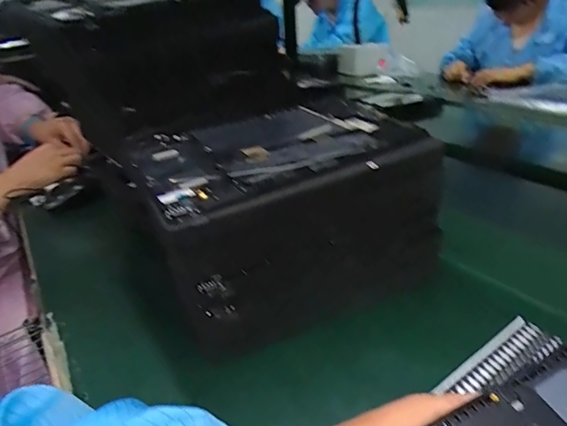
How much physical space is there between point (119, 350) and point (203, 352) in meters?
0.087

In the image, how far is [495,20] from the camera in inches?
52.83

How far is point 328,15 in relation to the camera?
208.6cm

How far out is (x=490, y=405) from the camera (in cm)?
15.3

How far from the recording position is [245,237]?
12.35 inches

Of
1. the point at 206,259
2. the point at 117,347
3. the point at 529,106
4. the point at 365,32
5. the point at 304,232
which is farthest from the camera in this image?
the point at 365,32

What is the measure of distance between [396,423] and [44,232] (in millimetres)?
640

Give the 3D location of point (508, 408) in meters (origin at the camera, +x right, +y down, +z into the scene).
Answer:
(0.081, 0.071, 0.153)

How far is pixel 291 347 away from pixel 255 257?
10.1 cm

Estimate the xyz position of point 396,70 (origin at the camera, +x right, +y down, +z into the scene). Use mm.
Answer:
(441, -558, 1657)

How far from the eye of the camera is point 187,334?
0.336 metres

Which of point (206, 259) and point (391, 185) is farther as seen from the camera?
point (391, 185)

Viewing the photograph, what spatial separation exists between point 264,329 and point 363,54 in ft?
4.512

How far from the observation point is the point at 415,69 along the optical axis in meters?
1.450

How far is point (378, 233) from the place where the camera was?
37.0cm

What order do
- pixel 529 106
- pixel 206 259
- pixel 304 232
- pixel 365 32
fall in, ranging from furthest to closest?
pixel 365 32 → pixel 529 106 → pixel 304 232 → pixel 206 259

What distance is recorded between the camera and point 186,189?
320 mm

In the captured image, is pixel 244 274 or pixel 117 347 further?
pixel 117 347

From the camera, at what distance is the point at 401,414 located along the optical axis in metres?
0.153

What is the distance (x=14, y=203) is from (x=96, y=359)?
433mm

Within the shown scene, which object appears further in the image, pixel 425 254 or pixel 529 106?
pixel 529 106

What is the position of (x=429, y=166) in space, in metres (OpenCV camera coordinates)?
(0.128, -0.041, 0.372)

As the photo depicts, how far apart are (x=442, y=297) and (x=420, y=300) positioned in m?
0.032
